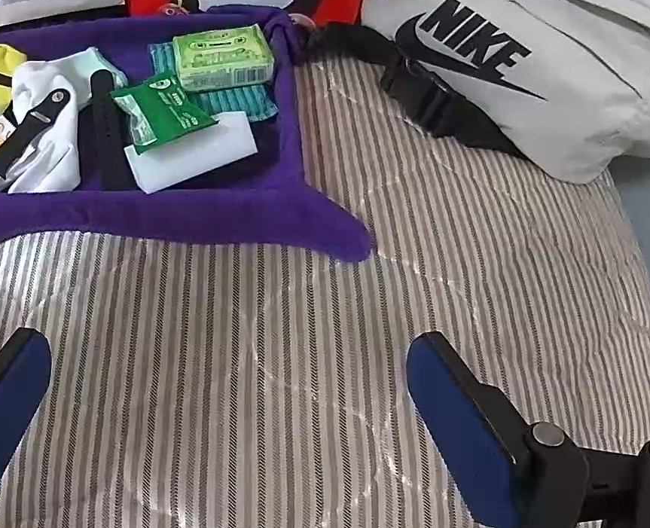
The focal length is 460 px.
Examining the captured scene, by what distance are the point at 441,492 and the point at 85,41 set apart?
47.2 centimetres

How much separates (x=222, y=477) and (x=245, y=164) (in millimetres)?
207

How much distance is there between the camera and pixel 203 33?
34.1cm

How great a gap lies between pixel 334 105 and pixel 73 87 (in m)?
0.225

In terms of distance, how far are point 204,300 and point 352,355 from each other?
0.329 feet

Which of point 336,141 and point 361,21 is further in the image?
point 361,21

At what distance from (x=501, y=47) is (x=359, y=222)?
18.6 centimetres

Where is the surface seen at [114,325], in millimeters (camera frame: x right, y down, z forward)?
(-132, 42, 272)

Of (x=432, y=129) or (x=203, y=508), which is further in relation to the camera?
(x=432, y=129)

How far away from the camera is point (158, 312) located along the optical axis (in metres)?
0.281

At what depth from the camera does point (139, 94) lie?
319 millimetres

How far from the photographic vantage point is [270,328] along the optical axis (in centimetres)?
28.7

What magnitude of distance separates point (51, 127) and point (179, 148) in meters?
0.128

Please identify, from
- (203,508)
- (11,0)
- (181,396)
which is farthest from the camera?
(11,0)

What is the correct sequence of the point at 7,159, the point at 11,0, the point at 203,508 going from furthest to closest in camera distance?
the point at 11,0
the point at 7,159
the point at 203,508

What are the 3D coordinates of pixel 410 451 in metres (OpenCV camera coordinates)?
(0.055, 0.113, 0.263)

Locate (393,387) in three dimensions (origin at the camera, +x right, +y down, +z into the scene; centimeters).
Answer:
(4.4, 7.7, 28.1)

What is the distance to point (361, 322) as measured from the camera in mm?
297

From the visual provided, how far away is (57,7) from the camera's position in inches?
13.26

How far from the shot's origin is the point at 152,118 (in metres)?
0.283

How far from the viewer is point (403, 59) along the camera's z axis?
14.46 inches

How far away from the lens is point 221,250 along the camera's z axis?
12.03 inches

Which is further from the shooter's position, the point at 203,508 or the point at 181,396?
the point at 181,396
